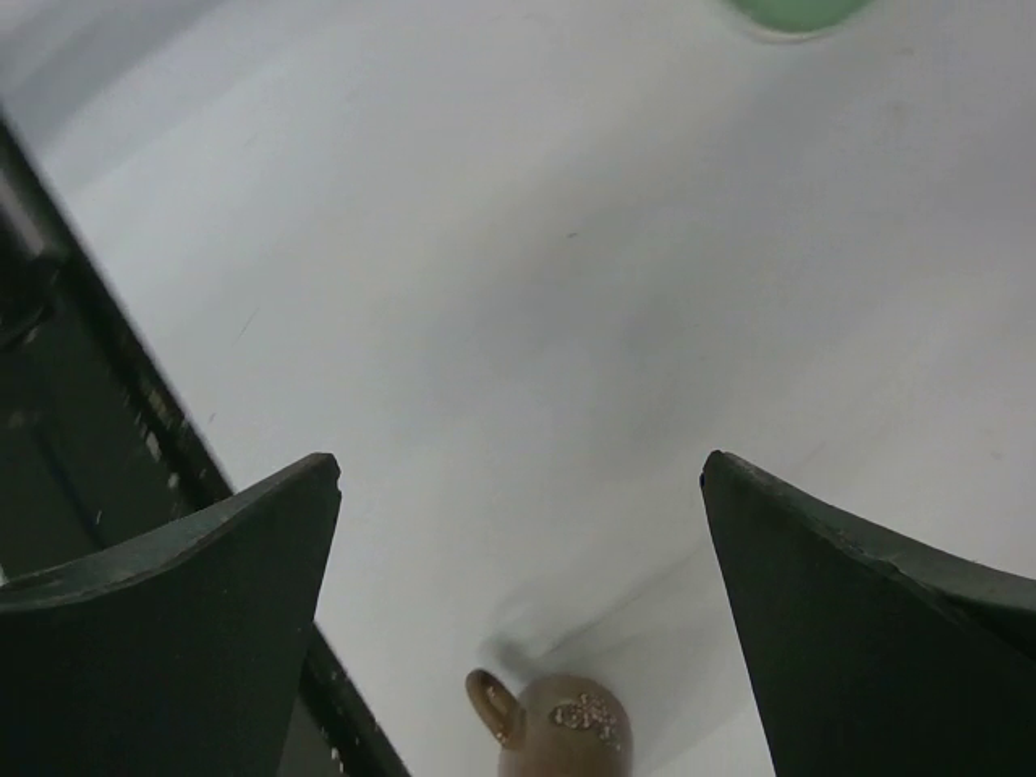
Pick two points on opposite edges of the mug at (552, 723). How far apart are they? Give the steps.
Actual size ≈ 7.2 cm
Edges: (484, 723), (628, 723)
Apparent size = 628 - 484 = 144 px
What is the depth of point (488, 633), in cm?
34.0
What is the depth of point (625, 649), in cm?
33.0
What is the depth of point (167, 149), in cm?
39.6
